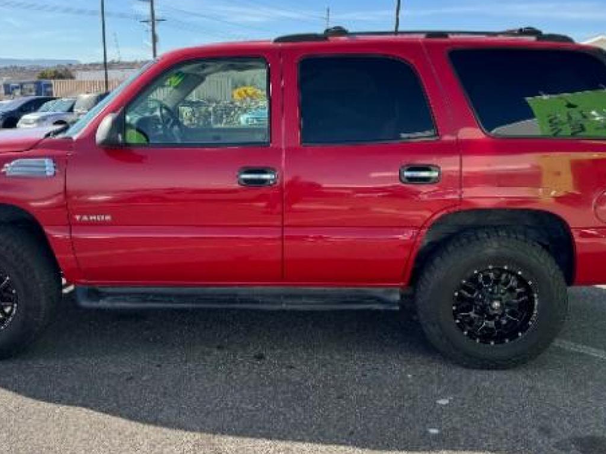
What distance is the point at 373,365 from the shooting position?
3.70 metres

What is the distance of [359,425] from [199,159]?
1.66 metres

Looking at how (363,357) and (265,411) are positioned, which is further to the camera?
(363,357)

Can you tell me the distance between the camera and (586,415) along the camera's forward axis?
322 cm

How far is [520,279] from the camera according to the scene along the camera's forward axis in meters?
3.61

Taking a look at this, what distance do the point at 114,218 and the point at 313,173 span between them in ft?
3.88

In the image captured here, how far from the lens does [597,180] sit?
11.3ft

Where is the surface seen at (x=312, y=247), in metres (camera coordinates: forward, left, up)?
(3.49, -0.06, -0.12)

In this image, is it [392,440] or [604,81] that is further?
[604,81]

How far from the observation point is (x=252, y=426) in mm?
3047

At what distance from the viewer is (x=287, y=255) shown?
3.50 meters

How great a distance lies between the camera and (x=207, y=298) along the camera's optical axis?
361 centimetres

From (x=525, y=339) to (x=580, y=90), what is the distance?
1479mm

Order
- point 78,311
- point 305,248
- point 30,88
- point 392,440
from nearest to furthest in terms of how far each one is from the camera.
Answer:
point 392,440 < point 305,248 < point 78,311 < point 30,88

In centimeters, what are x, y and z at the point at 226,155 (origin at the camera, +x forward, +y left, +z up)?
(336, 43, 40)

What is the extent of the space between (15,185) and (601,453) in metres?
3.34

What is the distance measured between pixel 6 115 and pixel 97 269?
2311 centimetres

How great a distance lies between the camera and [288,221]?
3429 millimetres

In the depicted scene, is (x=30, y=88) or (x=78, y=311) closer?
(x=78, y=311)

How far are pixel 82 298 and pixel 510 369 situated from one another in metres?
2.63

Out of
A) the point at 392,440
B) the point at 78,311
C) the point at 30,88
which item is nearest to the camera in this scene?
the point at 392,440

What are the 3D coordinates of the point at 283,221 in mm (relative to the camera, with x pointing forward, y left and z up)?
(3431, 116, 29)

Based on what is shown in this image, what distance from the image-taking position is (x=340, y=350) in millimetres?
3910
